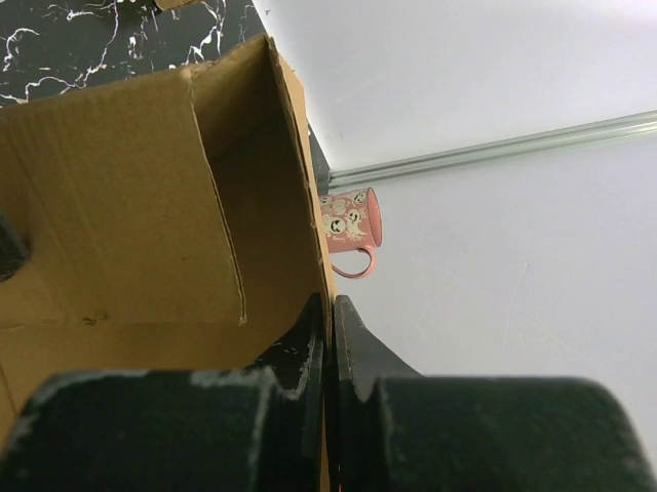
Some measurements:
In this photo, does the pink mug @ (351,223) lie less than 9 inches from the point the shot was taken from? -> no
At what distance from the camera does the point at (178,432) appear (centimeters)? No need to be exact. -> Depth: 3 centimeters.
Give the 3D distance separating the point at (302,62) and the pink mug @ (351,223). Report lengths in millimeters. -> Estimated: 316 millimeters.
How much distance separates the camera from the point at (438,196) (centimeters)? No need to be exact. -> Estimated at 78 centimeters.
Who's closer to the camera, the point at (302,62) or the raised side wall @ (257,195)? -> The raised side wall @ (257,195), I think.
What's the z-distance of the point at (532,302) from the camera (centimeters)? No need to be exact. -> 62 centimeters from the camera.
